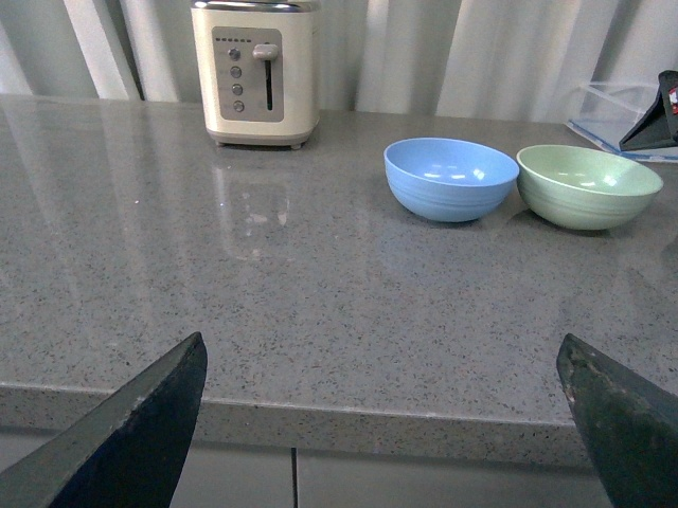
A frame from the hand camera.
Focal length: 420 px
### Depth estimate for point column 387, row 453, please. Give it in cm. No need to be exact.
25

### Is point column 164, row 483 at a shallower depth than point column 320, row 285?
yes

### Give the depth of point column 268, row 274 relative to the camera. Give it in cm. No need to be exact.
34

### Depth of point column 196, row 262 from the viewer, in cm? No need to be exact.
35

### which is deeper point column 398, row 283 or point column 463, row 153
point column 463, row 153

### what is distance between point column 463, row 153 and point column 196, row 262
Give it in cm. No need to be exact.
31

